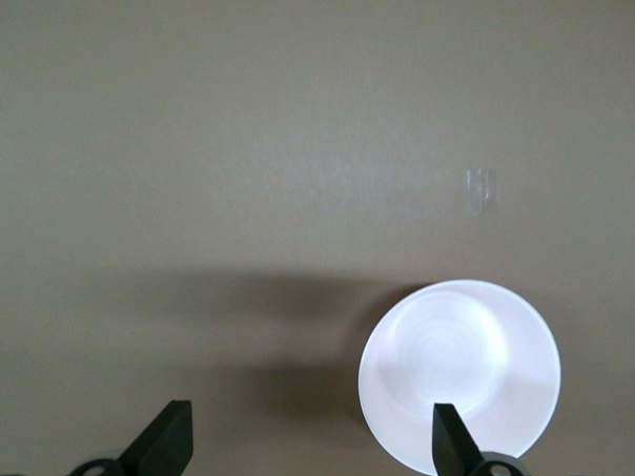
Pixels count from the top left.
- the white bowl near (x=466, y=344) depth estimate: 11 inches
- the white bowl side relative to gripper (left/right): right
